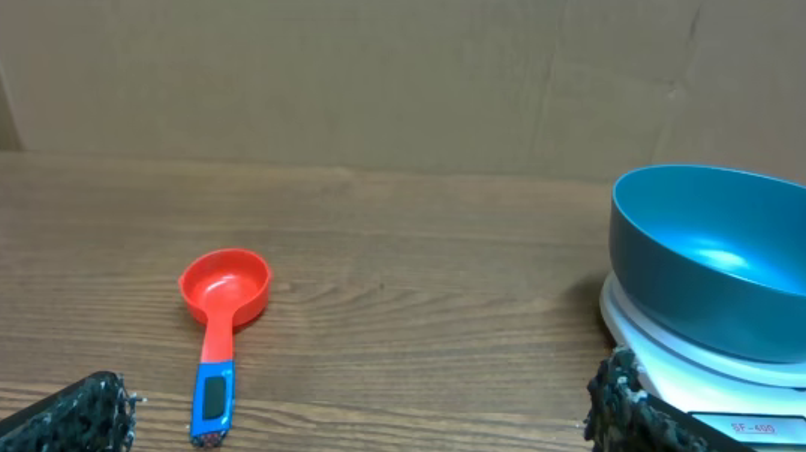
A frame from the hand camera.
Q1. If a grasp were aimed at the exact centre of this view, on which side of the round blue plastic bowl located at (728,234) would the gripper close, right or left?
A1. Left.

Q2. In a left-right mirrored copy of this photo, which side shows the round blue plastic bowl located at (728,234), left or right?
A2. Left.

Q3. For someone being photographed and looking back at this camera, is the white plastic scale located at (772,404) on their right or left?
A3. Left.

